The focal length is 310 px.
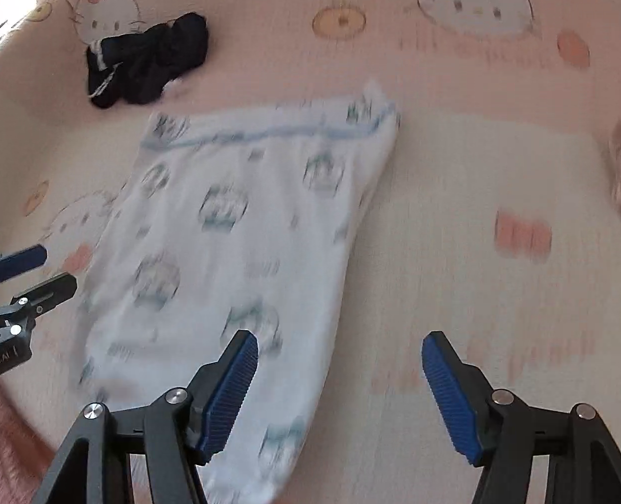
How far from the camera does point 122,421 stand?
0.214 ft

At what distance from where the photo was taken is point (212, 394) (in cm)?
7.6

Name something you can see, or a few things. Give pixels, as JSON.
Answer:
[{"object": "pink cartoon-cat bed sheet", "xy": [464, 171]}]

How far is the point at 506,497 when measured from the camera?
1.40 inches

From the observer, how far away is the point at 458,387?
0.074m

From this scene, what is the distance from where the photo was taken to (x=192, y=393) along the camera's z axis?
0.076 metres

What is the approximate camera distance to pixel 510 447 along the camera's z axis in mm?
48
